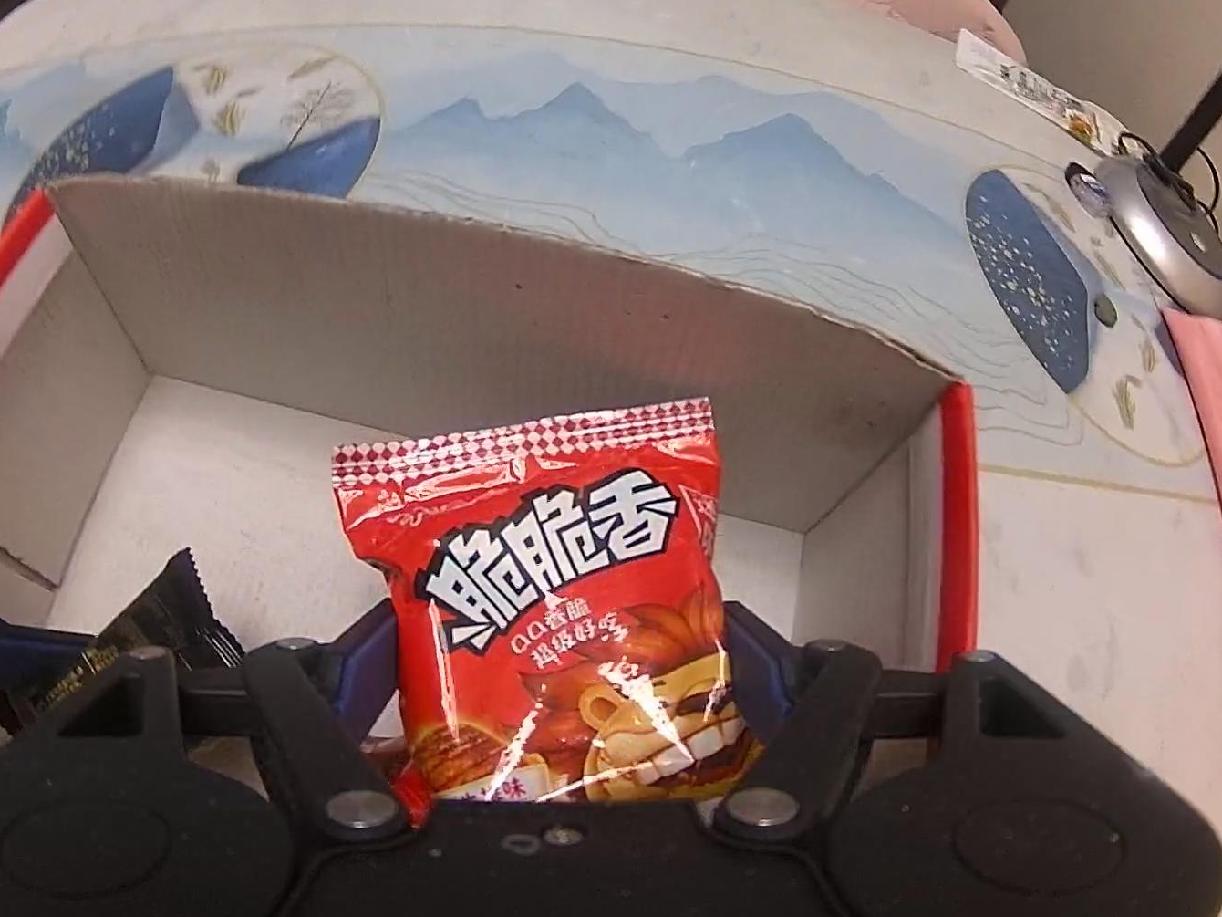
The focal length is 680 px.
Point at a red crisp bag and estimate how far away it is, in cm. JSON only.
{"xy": [545, 556], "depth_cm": 13.3}
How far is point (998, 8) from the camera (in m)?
1.48
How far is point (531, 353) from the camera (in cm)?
19.0
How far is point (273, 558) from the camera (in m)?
0.22
